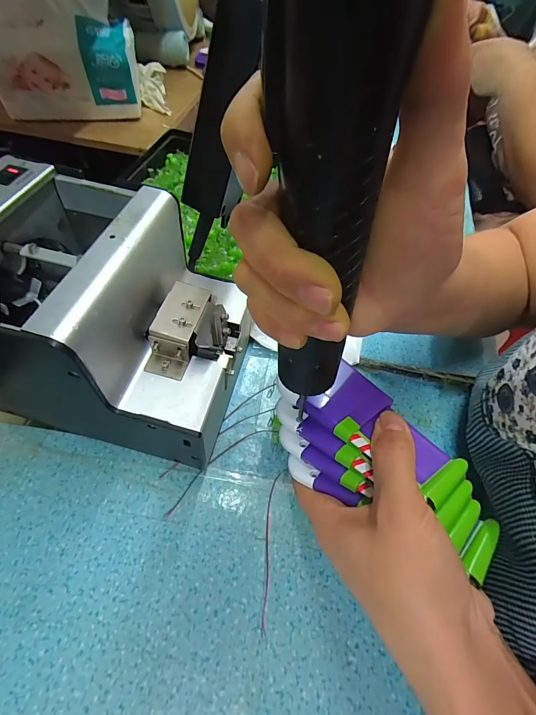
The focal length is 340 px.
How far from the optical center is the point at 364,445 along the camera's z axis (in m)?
0.207

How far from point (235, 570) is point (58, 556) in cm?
11.6

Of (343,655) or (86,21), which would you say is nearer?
(343,655)

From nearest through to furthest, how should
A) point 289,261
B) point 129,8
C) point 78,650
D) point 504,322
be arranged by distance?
1. point 289,261
2. point 78,650
3. point 504,322
4. point 129,8

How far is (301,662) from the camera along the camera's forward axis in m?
0.207

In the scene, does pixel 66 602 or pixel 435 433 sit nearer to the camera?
pixel 66 602

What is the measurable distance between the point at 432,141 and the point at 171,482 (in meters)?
0.250

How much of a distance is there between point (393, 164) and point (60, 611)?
291 mm

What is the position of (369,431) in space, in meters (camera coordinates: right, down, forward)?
(0.062, 0.045, 0.211)

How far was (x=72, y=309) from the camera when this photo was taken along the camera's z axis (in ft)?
0.488

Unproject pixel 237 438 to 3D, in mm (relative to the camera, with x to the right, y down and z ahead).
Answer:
(-25, 66, 274)

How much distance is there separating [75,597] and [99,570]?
0.059 feet

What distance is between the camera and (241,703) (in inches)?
7.64

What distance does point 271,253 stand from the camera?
119 mm

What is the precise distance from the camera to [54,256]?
184mm

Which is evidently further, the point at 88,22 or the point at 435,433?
the point at 88,22

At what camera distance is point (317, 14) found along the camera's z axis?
0.085 meters

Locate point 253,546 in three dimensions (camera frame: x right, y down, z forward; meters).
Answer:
(-0.011, 0.130, 0.236)

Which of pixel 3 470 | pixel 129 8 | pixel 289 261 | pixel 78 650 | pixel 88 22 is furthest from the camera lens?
pixel 129 8

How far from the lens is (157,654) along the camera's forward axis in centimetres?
20.1

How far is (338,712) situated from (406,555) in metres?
0.118

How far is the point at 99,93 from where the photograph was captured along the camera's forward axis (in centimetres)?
38.0

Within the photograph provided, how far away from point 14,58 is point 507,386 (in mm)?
546
